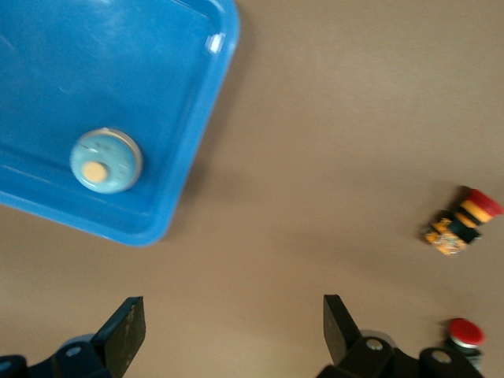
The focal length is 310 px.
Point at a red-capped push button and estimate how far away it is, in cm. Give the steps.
Position in the image: (466, 334)
Opposite edges: (460, 345), (471, 323)
Span in pixels = √((471 − 460)² + (345 − 323)²) = 25 px
Real span ≈ 3.4 cm
Depth = focal length × real span / span in pixels = 310 × 3.4 / 25 = 42.2 cm
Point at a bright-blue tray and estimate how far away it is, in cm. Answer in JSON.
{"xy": [137, 67], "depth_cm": 28.8}
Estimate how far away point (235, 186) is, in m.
0.339
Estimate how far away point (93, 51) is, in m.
0.281
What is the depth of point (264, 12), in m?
0.279
